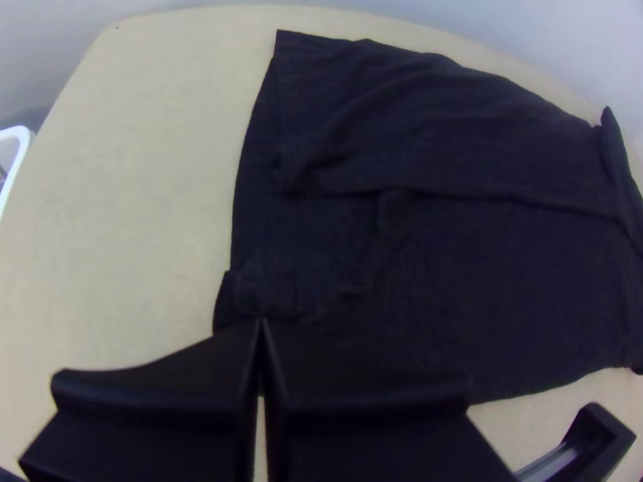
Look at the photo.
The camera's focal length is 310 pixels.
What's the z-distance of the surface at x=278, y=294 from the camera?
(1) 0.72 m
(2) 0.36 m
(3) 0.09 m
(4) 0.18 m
(4) 0.18 m
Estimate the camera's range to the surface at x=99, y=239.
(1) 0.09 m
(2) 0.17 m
(2) 0.17 m
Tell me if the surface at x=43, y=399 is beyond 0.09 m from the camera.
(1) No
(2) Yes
(2) Yes
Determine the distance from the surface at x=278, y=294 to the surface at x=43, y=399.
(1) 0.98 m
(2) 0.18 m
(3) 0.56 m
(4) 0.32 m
(2) 0.18 m
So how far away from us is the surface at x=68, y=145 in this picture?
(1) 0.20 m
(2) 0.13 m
(1) 0.20 m
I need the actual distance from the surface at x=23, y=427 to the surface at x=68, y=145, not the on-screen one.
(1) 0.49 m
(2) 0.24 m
(2) 0.24 m
